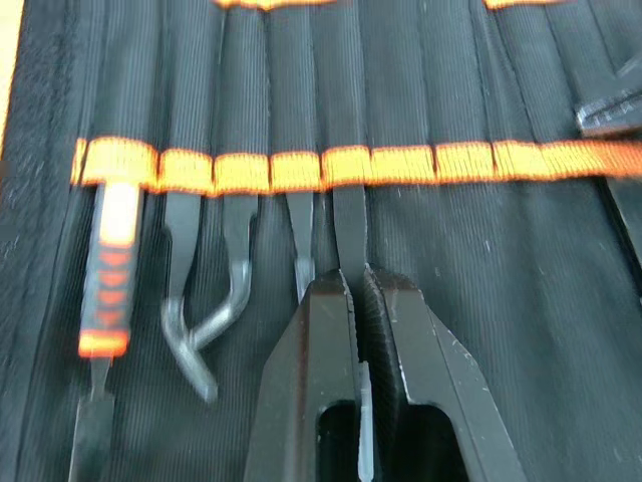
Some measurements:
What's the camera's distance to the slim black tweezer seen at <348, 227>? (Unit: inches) Around 4.0 inches.
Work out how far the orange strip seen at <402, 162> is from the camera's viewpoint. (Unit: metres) About 0.108 metres.
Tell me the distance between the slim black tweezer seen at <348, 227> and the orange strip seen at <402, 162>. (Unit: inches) It's about 1.0 inches.
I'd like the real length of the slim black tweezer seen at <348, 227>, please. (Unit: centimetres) Probably 3.0 centimetres.
